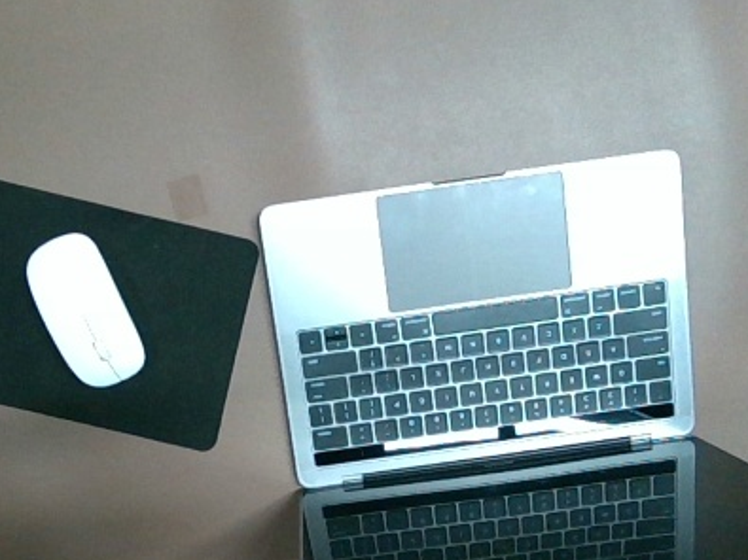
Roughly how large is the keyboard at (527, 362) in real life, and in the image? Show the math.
True span ≈ 27.1 cm
Endpoints: (307, 397), (669, 340)
Span in the image = √((669 - 307)² + (397 - 340)²) = 366 px
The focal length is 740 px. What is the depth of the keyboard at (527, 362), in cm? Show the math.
Distance = focal length · true span / span in the image = 740 · 27.1 / 366 = 54.8 cm
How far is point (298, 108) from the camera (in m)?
0.518
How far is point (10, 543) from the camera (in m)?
0.568
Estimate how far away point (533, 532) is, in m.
0.435
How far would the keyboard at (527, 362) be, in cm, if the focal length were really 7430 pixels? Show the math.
Distance = focal length · true span / span in the image = 7430 · 27.1 / 366 = 550.1 cm
